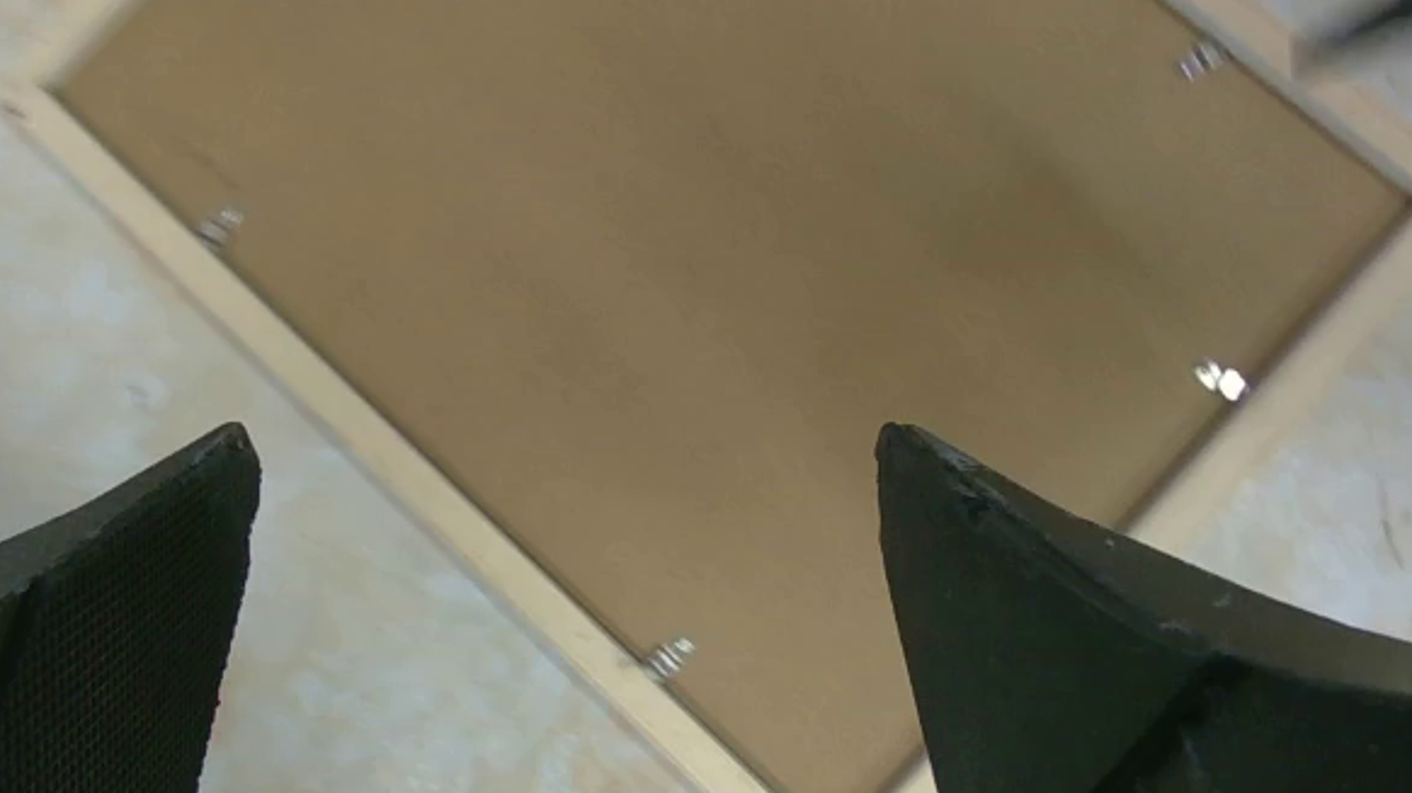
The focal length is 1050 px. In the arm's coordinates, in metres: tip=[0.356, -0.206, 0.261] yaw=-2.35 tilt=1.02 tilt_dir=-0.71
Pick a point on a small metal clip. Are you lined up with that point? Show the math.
Small metal clip: at (668, 658)
Going straight down, the gripper lands at: (634, 468)
Offset right in the picture ≈ 0.012 m
Offset up in the picture ≈ -0.067 m
Picture right, in the arm's axes = (cos(yaw), sin(yaw)) = (cos(-2.35), sin(-2.35)) = (-0.703, -0.711)
Picture up, in the arm's axes = (-sin(yaw), cos(yaw)) = (0.711, -0.703)
Move = offset right × picture right + offset up × picture up = 0.012 × (-0.703, -0.711) + (-0.067) × (0.711, -0.703) = (-0.056, 0.039) m
Target = tip + move = (0.356, -0.206) + (-0.056, 0.039) = (0.300, -0.167) m
Distance to move = √((-0.056)² + 0.039²) = 0.068 m
Lined up (within 0.02 m)? 0.068 ≥ 0.02, so no
